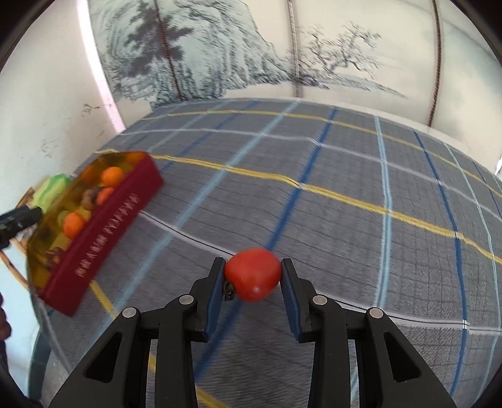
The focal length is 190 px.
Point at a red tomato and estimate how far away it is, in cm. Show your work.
Position in the image: (253, 271)
Opposite edges: (239, 252), (269, 293)
Size in the image = √((269 − 239)² + (293 − 252)²) = 51 px
Physical size ≈ 2.9 cm
Distance = focal length × physical size / size in the image = 190 × 2.9 / 51 = 10.8 cm
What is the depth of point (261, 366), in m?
0.100
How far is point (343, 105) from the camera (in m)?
0.411
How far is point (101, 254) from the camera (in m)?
0.170
